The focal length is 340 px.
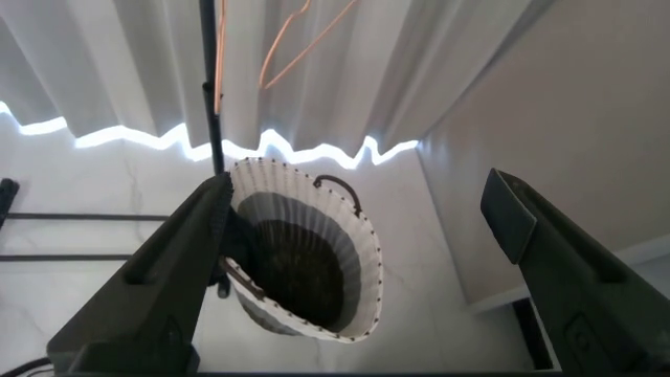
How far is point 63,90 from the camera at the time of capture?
1.112 metres

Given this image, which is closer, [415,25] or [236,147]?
[415,25]

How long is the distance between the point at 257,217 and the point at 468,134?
34.66 inches

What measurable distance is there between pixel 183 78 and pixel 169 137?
1.130ft

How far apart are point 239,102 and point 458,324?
3.769 feet

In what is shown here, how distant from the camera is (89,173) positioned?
1.215m

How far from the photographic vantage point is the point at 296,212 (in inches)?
42.17

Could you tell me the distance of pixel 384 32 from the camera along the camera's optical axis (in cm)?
106.3

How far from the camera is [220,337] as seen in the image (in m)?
1.065

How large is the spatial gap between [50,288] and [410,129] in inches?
56.71

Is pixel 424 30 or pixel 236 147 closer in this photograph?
pixel 424 30

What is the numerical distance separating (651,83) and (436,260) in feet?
2.818

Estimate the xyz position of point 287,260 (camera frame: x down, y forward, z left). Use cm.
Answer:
(25.5, 119.9, 15.3)

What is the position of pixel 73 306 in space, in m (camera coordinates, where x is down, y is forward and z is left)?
(0.358, 1.013, 0.775)

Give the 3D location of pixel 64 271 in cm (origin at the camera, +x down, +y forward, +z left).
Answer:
(26.3, 105.2, 83.4)

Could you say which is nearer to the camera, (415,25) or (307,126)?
(415,25)

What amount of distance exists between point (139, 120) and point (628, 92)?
1.524 metres

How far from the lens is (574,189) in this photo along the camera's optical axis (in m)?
0.952

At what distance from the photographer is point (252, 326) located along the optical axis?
110.3cm

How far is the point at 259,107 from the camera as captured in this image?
1.230m

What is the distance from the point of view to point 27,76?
3.618 ft
